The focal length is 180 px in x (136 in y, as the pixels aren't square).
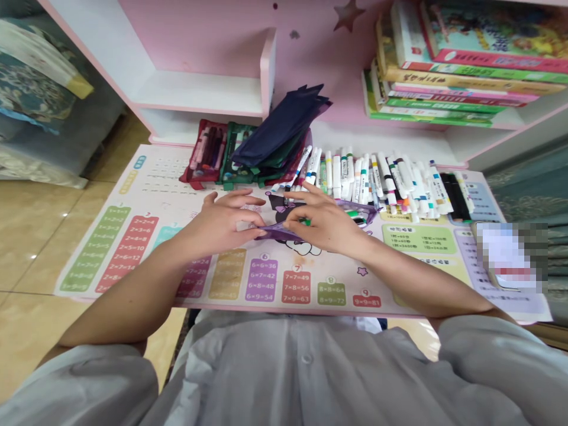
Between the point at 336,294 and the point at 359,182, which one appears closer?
the point at 336,294

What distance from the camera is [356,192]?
366 mm

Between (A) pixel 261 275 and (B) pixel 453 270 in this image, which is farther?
(B) pixel 453 270

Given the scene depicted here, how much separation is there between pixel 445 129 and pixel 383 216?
1.375 ft

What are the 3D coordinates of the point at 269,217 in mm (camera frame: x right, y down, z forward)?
(-28, 11, 357)

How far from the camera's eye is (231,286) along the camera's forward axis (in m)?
0.299

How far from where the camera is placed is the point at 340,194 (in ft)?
1.184

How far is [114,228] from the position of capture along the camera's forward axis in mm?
323

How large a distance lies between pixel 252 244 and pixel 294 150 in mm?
246

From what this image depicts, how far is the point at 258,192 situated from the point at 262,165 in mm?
82

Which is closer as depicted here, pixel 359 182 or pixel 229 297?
pixel 229 297

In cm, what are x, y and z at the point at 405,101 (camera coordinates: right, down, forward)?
(18.8, -22.9, 28.8)

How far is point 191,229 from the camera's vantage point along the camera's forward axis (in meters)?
0.210

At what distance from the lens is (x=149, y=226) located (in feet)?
1.087

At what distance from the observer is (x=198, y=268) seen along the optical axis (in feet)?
1.010

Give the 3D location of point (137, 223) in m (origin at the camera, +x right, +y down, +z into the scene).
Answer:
(-0.270, 0.025, 0.332)

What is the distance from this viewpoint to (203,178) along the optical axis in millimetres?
365

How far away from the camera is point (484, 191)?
0.436m

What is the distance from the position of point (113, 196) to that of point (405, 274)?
517mm

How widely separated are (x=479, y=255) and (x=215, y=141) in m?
0.657

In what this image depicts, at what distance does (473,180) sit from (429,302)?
0.422 m
